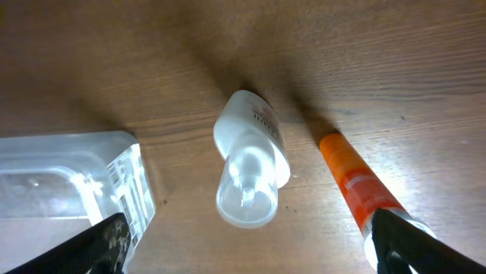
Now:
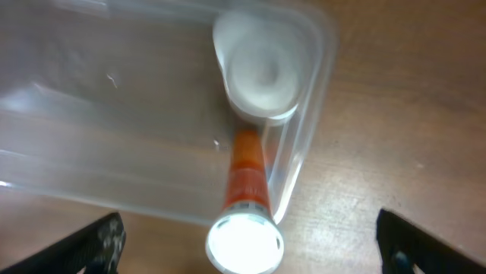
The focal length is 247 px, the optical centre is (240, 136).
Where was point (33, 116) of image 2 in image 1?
out of view
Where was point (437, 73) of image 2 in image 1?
[268, 98]
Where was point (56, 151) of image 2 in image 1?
[25, 236]
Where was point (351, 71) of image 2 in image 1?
[195, 120]
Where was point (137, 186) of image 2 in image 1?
hidden
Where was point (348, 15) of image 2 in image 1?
[169, 79]
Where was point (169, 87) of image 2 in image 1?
hidden
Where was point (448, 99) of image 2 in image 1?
[289, 115]
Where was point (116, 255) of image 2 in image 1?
on the gripper
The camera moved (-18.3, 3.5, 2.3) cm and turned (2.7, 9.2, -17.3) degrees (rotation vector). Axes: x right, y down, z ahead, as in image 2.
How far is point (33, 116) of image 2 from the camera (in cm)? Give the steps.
Match in image 1: out of view, so can't triangulate
Estimated depth: about 24.4 cm
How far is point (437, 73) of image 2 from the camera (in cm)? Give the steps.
Match in image 1: (268, 98)
Lens distortion: small
With the camera's turn undone = (268, 98) rotated by (-2.7, -9.2, 17.3) degrees = (237, 114)
Parallax in x = 237 - 437 = -200 px
Pixels from centre = 237 - 240 = -3 px
Depth = (focal length * move right - pixels from centre * move ahead) / parallax = (247 * (-18.3) - (-3) * 2.3) / (-200) = (-4520.1 - (-6.9)) / (-200) = -4513.2 / (-200) = 22.6 cm
